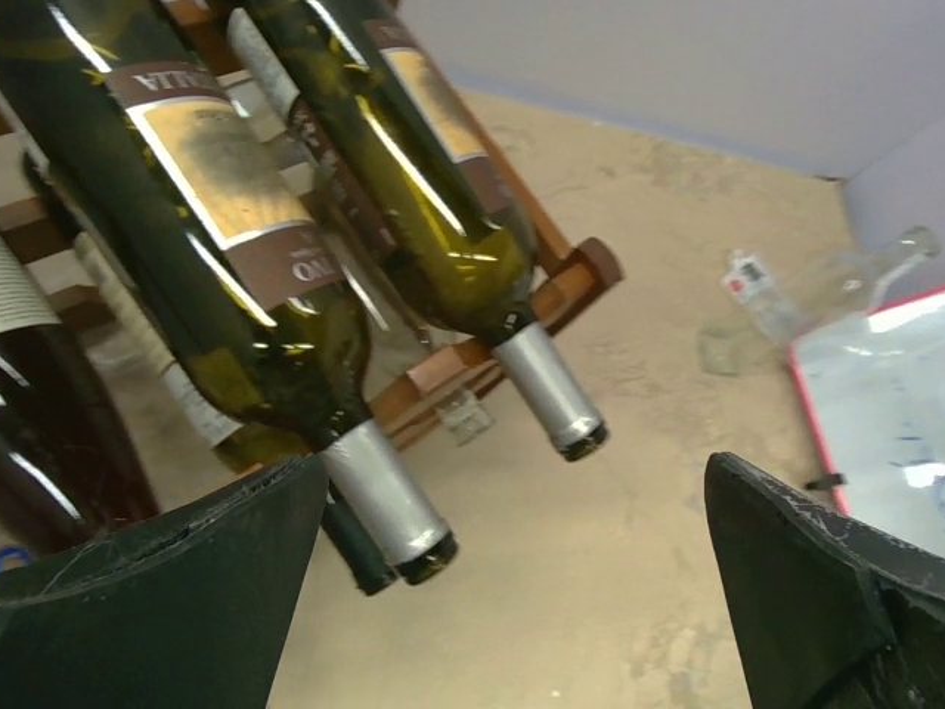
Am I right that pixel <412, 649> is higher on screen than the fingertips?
No.
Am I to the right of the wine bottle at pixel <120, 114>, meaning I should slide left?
Yes.
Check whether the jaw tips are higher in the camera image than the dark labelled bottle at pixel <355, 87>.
No.
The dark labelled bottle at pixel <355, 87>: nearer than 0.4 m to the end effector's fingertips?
Yes.
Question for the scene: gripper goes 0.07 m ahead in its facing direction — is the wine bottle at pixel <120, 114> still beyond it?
Yes.
